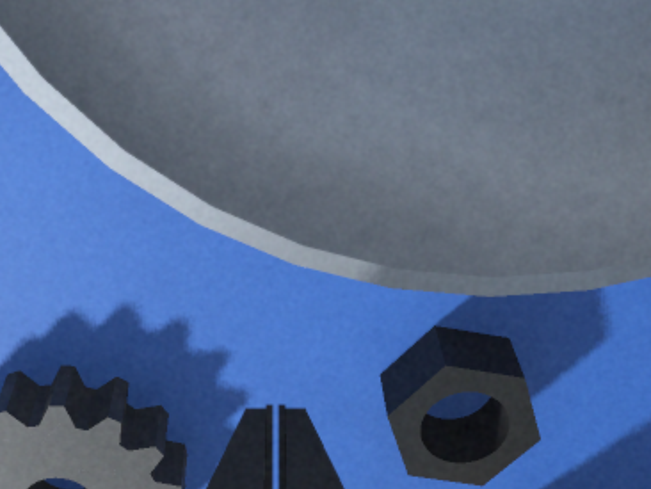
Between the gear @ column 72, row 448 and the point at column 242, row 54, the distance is 84 mm.
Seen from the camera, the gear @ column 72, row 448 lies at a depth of 187 mm.
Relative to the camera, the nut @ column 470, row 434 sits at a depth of 200 mm.
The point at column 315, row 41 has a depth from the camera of 153 mm.
